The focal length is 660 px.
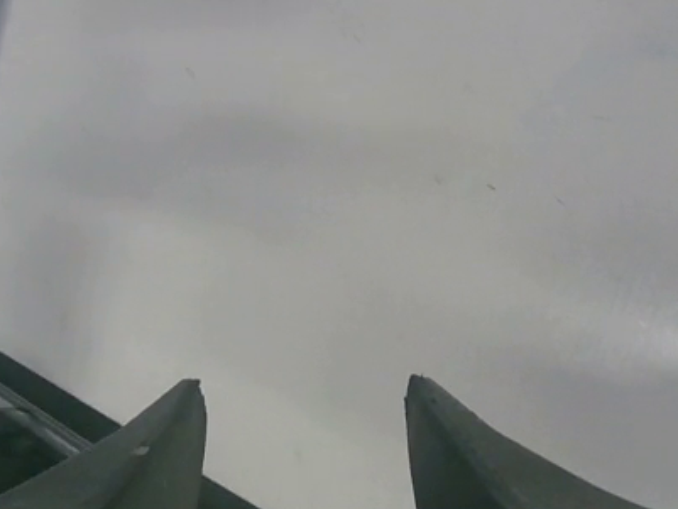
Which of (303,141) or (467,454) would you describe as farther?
(303,141)

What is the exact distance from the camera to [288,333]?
0.41 meters

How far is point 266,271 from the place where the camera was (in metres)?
0.43

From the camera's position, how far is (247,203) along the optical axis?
0.45 m

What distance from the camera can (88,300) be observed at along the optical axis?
0.53 m

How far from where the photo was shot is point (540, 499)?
83 millimetres

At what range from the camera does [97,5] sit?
57.1 centimetres

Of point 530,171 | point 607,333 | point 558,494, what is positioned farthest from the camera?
point 530,171

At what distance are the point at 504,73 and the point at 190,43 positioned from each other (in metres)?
0.25

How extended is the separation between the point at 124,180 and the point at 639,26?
0.37m

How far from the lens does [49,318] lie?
556mm

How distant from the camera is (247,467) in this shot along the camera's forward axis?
416 mm

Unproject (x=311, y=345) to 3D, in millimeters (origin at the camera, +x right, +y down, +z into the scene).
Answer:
(-17, 56, 402)

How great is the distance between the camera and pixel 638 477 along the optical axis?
295mm

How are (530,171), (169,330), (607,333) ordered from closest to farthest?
(607,333) < (530,171) < (169,330)

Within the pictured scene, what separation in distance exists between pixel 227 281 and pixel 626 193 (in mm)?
251

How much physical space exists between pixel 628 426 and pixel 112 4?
1.649ft

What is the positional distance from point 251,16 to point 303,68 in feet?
0.22

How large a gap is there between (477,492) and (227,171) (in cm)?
39.0

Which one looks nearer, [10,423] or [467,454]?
[467,454]

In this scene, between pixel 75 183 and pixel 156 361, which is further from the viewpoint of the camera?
pixel 75 183

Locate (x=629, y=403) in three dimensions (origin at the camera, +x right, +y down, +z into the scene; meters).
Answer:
(0.133, 0.069, 0.302)

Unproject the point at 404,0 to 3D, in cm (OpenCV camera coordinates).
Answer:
(3.8, -14.7, 40.0)
